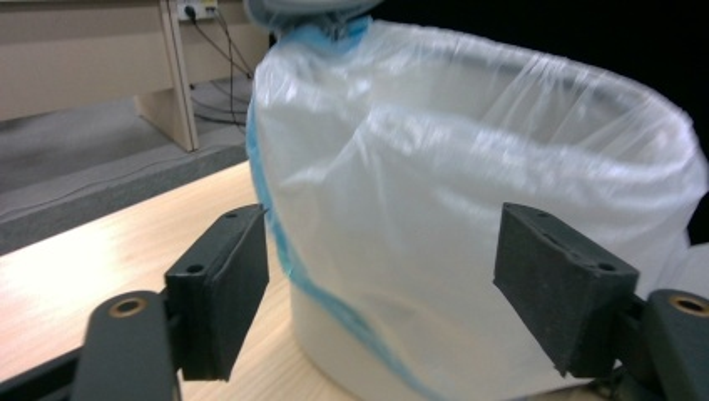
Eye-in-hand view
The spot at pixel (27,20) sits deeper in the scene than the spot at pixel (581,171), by 1008 mm.
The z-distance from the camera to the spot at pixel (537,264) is 81 mm.
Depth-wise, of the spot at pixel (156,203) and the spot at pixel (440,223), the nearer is the spot at pixel (440,223).
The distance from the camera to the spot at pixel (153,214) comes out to 433 mm.
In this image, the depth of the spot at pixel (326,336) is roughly 266 mm.
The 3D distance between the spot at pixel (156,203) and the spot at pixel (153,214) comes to 23 mm.
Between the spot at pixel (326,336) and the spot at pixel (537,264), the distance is 213 mm.
